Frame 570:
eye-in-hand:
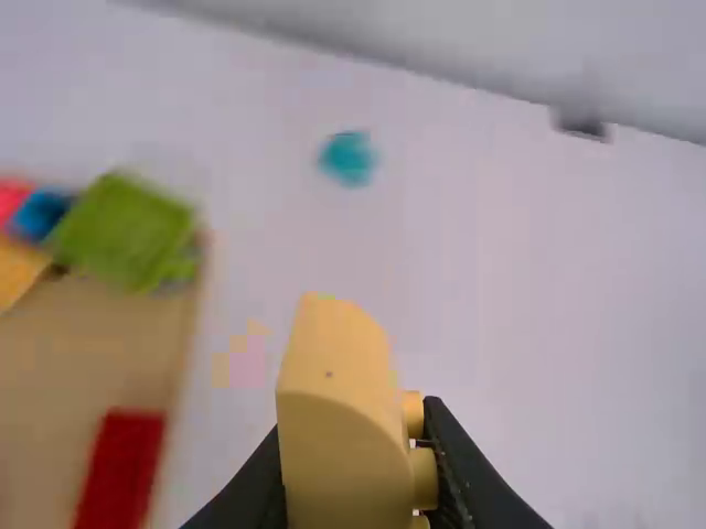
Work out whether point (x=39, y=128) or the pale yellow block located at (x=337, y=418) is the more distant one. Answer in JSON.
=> {"answer": "point (x=39, y=128)"}
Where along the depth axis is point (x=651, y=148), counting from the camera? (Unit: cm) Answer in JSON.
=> {"answer_cm": 47.0}
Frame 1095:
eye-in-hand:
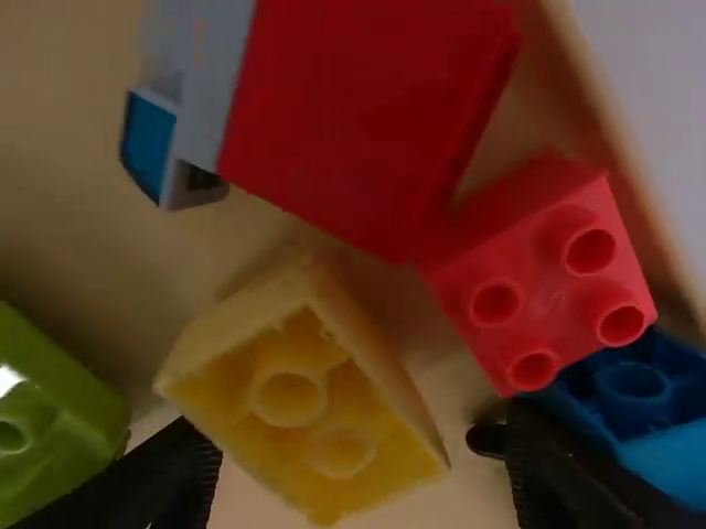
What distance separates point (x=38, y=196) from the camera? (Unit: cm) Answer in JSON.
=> {"answer_cm": 8.4}
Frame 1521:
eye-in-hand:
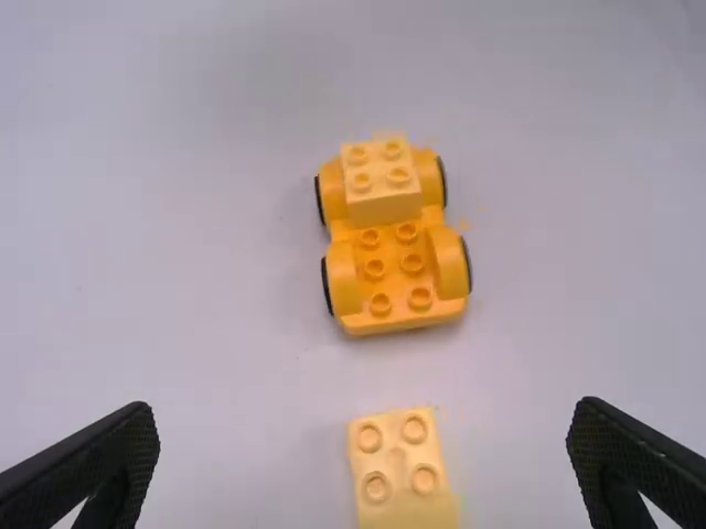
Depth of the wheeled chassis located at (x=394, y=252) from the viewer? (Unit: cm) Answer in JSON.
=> {"answer_cm": 18.2}
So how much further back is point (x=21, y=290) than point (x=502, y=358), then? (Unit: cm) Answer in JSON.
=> {"answer_cm": 4.2}
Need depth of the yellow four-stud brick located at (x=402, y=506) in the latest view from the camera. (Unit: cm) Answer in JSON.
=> {"answer_cm": 13.8}
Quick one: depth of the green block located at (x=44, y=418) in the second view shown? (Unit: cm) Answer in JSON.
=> {"answer_cm": 8.1}
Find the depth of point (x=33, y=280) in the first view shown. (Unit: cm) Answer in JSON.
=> {"answer_cm": 26.5}
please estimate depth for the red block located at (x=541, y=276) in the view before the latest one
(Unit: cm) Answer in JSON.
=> {"answer_cm": 7.2}
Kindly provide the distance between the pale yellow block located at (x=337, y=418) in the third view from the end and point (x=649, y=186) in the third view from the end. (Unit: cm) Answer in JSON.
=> {"answer_cm": 50.2}
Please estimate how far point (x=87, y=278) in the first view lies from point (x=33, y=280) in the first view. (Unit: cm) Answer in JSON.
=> {"answer_cm": 3.0}
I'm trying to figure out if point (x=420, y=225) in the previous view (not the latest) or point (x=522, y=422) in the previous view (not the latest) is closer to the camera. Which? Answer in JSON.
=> {"answer": "point (x=420, y=225) in the previous view (not the latest)"}
